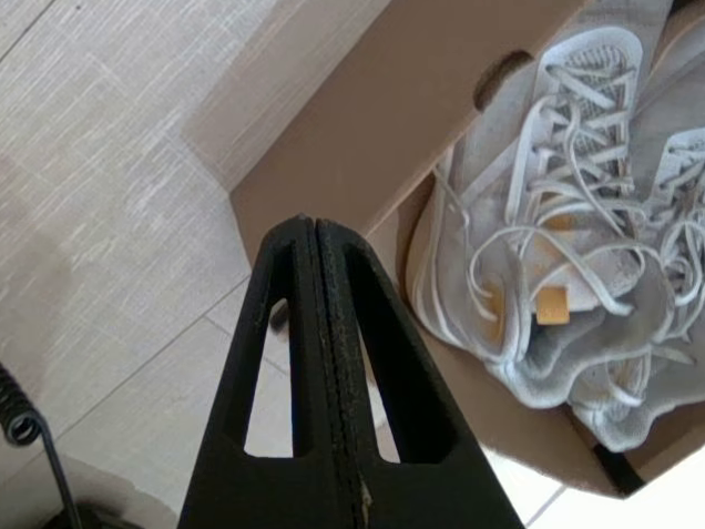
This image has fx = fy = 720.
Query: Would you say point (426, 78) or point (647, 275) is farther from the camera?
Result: The farther one is point (647, 275).
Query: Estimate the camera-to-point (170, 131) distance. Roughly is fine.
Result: About 401 millimetres.
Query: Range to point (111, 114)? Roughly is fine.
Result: It's roughly 385 millimetres from the lens.
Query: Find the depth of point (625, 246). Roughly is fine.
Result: It's about 397 millimetres away.
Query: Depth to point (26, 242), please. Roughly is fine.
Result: Estimated at 411 millimetres.
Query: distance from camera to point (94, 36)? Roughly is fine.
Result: I'd say 359 millimetres.
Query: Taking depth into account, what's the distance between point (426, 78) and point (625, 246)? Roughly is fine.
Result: I get 142 millimetres.
